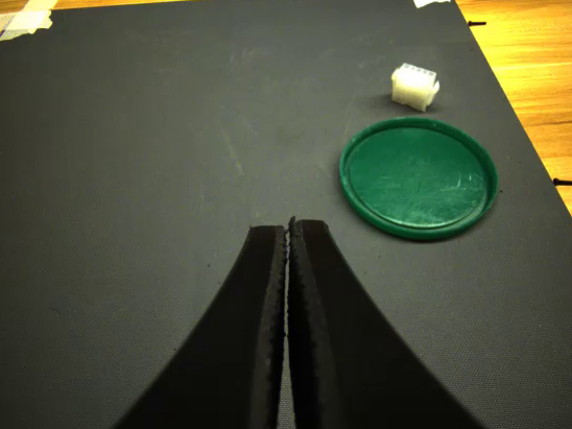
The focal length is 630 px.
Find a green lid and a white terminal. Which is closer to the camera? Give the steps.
Green lid: at (419, 175), depth ≈ 33.5 cm
White terminal: at (414, 86), depth ≈ 36.9 cm
Depths: 33.5 < 36.9
Closer: green lid
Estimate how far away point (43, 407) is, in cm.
26.9
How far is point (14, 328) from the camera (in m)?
0.30
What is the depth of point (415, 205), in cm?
32.1
